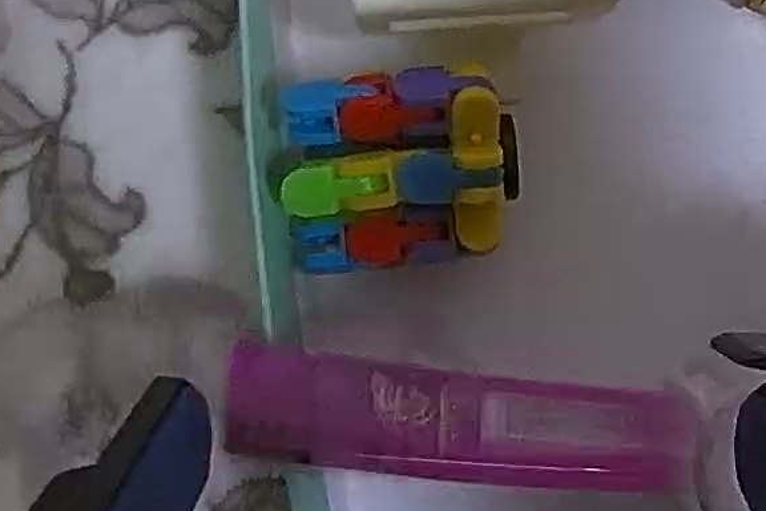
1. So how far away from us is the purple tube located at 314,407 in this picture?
12.5 cm
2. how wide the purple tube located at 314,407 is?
1.9 cm
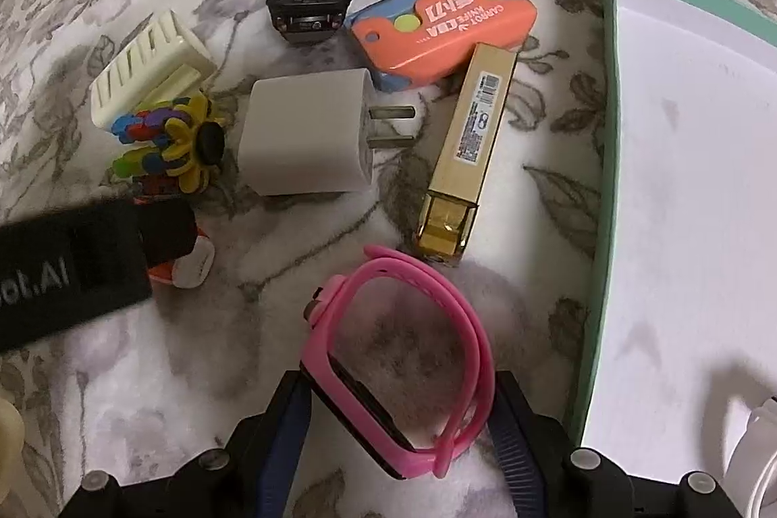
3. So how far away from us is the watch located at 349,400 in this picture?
10.5 cm
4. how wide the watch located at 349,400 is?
6.1 cm
